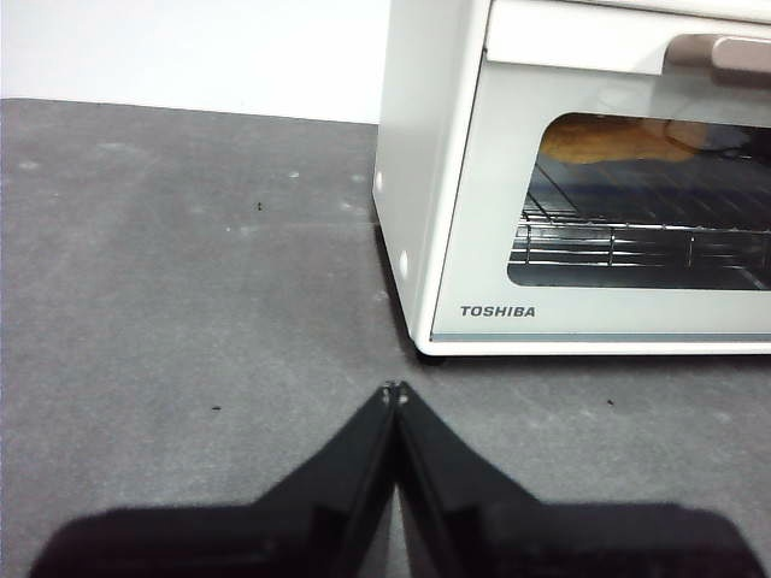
Query: Is the pointing axis of your fingers within 2 centimetres of the oven seen at 440,181? (yes/no)
Result: no
